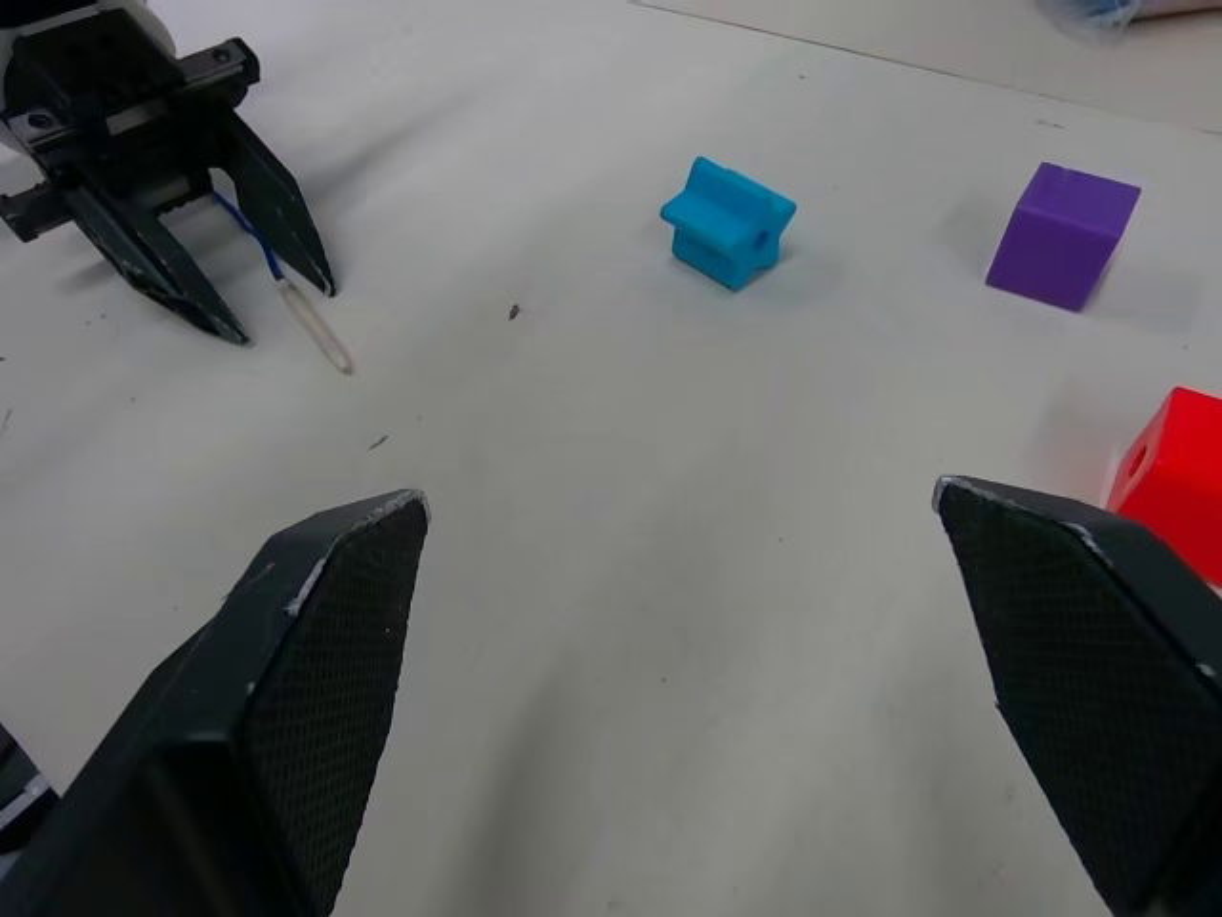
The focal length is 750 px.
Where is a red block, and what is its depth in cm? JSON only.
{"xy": [1169, 478], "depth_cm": 15.8}
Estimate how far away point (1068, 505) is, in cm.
8.2
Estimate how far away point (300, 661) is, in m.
0.064
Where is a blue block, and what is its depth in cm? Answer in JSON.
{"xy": [728, 218], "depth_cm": 23.4}
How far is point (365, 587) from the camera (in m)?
0.080
